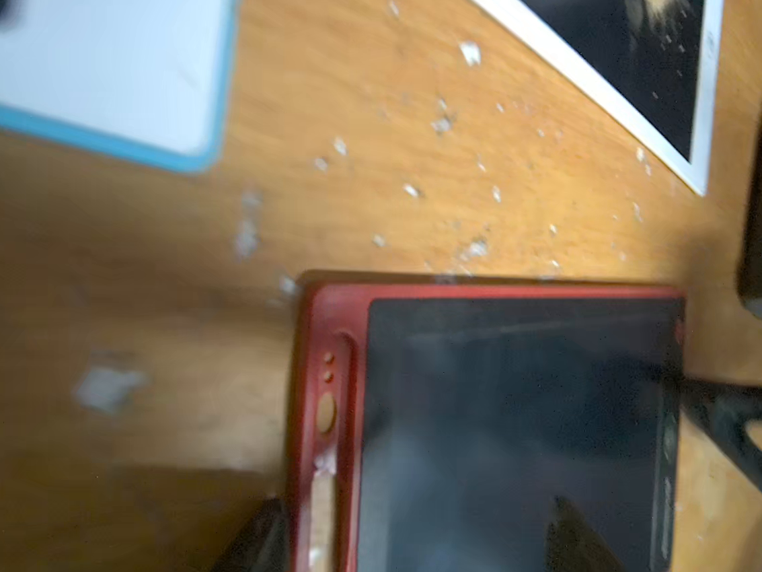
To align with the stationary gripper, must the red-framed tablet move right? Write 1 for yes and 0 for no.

1

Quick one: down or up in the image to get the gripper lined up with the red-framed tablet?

Up.

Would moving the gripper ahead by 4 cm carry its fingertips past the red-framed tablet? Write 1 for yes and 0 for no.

1

